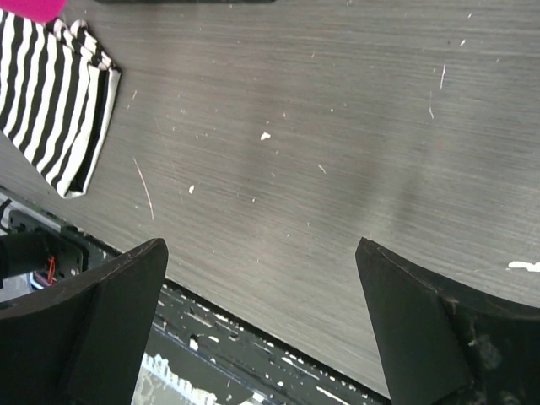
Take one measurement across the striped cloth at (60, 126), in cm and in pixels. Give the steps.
Actual size ≈ 23.1 cm
Edges: (60, 20), (60, 195)
Apparent size = 195 - 20 = 175 px
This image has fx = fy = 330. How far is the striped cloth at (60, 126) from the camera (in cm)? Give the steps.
Distance from the camera = focal length · actual size / apparent size = 330 · 23.1 / 175 = 43.6 cm
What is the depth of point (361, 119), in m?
0.27
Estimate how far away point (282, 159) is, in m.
0.31
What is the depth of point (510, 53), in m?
0.22
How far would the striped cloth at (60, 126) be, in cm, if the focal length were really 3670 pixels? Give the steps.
Distance from the camera = focal length · actual size / apparent size = 3670 · 23.1 / 175 = 484.4 cm
